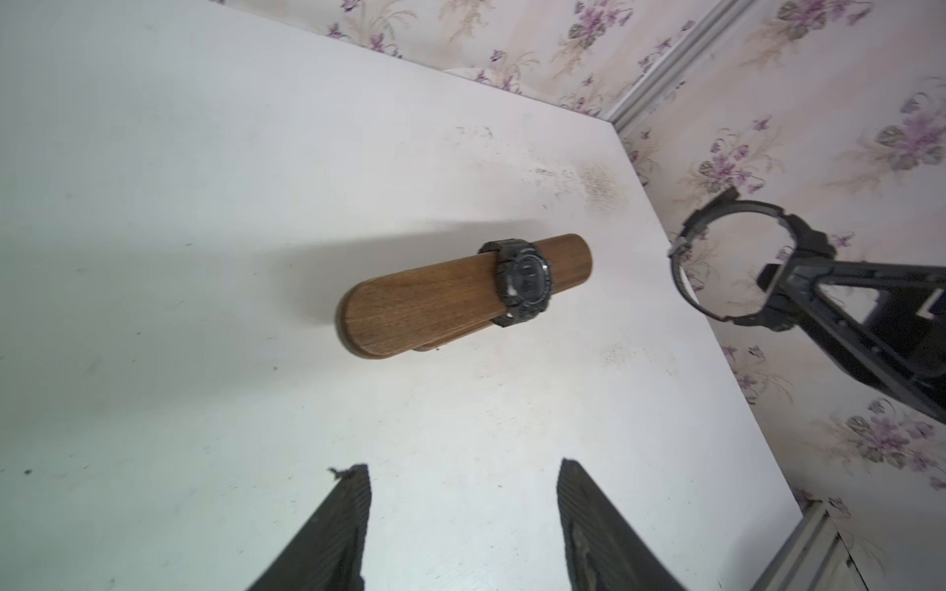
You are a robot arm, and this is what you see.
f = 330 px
Give the straight-line distance between the watch at [523, 274] and the tool tip. [cm] Answer in JSON. -> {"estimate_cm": 18.7}
